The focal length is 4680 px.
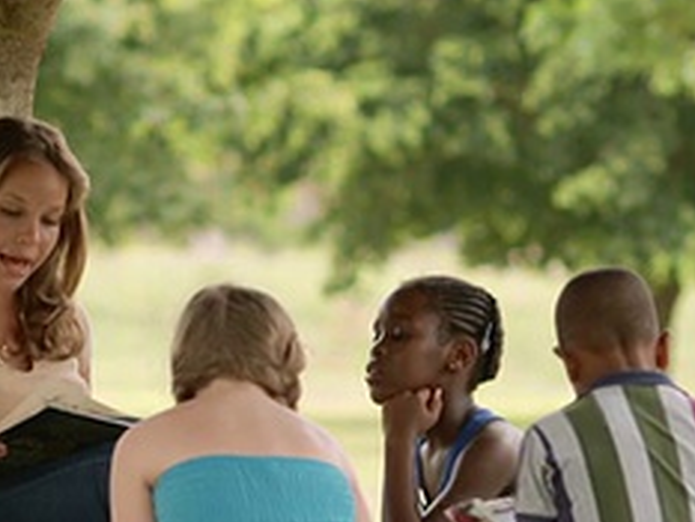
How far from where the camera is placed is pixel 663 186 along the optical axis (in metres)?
53.3

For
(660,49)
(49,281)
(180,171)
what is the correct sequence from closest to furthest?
1. (49,281)
2. (660,49)
3. (180,171)

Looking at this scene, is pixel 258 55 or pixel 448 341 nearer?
pixel 448 341

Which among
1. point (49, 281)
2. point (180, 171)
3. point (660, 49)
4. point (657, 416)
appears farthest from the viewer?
point (180, 171)

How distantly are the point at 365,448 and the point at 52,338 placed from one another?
99.7 feet

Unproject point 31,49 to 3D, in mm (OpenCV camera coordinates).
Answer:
(-1031, -690, 15268)

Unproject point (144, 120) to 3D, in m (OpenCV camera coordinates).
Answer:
(-2.04, -1.41, 47.02)

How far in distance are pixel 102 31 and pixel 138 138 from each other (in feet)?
15.0

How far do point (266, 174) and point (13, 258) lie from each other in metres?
43.9

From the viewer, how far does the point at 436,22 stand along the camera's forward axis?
5642 cm

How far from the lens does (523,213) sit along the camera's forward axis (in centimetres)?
5575

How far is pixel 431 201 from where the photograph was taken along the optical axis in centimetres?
5594

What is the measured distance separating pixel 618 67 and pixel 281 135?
888 cm

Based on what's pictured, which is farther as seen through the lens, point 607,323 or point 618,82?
point 618,82

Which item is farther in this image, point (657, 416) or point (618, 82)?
point (618, 82)

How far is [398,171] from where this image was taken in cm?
5582

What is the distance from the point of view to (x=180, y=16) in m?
50.0

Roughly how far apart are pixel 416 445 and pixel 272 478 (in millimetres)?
2371

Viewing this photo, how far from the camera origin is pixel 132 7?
4740 cm

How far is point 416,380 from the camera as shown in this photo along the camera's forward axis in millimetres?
13419

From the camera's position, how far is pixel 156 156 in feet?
164

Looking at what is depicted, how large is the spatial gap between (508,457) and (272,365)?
2.33 metres

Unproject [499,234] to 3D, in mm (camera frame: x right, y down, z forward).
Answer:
(1845, -326, 56778)
